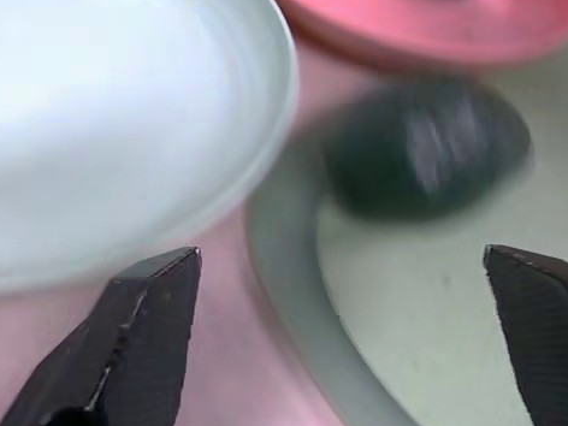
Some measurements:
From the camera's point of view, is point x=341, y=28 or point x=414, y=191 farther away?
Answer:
point x=341, y=28
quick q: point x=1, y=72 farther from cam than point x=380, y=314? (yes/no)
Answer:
yes
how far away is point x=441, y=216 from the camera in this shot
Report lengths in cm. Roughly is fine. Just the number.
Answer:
17
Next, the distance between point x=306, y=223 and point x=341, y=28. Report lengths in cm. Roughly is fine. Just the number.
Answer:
9
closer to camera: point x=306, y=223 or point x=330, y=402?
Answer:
point x=330, y=402
